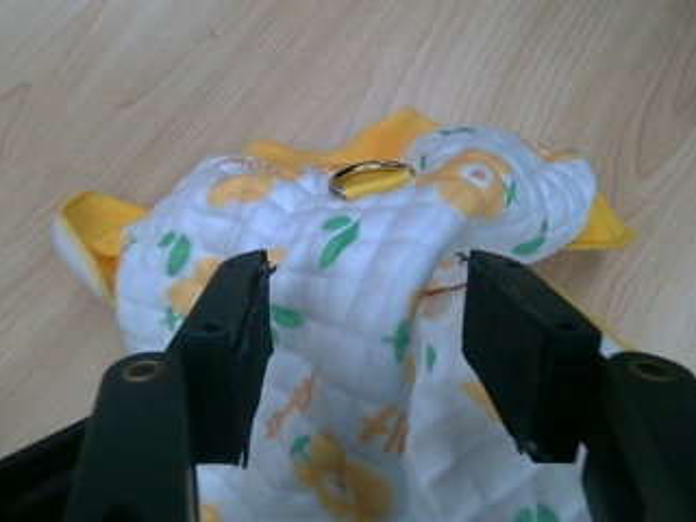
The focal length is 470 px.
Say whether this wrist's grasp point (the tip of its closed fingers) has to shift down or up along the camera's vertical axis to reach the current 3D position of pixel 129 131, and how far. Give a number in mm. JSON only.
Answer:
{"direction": "up", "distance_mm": 70}

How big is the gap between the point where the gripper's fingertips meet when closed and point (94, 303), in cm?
14.4

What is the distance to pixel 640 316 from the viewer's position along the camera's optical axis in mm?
208

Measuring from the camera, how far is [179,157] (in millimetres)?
217

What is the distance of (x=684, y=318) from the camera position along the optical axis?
0.208 metres

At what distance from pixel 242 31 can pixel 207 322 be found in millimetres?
204

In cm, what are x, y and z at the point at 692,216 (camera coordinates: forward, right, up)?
(21.9, 15.4, 2.0)

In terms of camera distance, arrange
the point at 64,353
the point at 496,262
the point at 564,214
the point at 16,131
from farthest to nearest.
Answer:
the point at 16,131
the point at 64,353
the point at 564,214
the point at 496,262

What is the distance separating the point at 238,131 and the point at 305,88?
39 millimetres

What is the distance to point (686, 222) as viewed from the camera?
21.8 cm

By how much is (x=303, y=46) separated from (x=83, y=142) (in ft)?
0.381

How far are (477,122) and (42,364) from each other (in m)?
0.223

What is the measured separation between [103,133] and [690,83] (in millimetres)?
282

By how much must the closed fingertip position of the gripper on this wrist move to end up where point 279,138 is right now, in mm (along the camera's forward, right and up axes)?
(107, -35, 65)

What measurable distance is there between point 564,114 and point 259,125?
0.473ft

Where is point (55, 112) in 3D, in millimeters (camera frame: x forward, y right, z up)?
(221, -143, 73)

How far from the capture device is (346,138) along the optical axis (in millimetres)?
222

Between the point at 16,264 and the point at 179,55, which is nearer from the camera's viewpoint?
the point at 16,264

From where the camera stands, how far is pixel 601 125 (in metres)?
0.228

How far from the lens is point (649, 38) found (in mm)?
239

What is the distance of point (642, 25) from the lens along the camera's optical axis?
0.790 feet

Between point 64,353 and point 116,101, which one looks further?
point 116,101

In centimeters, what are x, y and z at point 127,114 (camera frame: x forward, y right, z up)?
(22.2, -10.7, 7.1)

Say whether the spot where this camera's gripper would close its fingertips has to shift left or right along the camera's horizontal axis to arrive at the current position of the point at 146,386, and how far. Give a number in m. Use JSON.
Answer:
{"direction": "left", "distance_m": 0.030}

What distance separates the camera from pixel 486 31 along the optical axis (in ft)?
0.778

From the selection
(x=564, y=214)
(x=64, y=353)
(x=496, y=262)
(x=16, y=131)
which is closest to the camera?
(x=496, y=262)

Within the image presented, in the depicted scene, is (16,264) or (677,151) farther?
(677,151)
